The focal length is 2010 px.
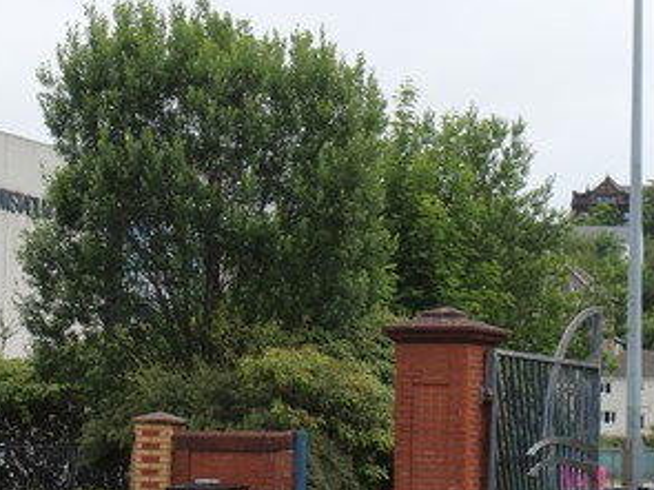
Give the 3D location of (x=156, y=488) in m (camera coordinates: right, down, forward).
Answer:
(-2.26, 3.23, 26.84)

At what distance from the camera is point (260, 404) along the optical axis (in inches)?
1188

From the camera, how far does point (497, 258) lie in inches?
2255

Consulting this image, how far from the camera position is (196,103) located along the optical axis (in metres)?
35.2

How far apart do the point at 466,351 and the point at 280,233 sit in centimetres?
1050

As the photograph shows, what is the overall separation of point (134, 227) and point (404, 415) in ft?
36.4

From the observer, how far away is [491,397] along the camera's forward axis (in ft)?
82.3

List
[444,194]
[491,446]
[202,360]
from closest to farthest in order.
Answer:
[491,446], [202,360], [444,194]

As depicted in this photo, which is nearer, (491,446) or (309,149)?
(491,446)

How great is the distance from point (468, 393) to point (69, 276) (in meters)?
12.2

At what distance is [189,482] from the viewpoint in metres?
26.6

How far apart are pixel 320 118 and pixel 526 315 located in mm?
25155

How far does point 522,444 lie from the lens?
25.8 metres

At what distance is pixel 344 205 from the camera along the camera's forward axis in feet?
115

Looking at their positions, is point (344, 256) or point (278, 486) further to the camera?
point (344, 256)

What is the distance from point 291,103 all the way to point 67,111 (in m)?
4.06

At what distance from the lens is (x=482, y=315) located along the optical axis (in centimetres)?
5363

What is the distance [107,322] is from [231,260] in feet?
8.03

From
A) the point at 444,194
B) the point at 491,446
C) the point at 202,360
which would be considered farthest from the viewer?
the point at 444,194

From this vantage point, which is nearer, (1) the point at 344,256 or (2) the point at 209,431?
(2) the point at 209,431

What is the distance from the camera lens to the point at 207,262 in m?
35.3

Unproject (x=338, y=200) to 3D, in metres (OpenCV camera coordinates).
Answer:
(0.20, -0.78, 35.22)

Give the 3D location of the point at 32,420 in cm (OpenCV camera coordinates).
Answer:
(-547, 325, 3755)
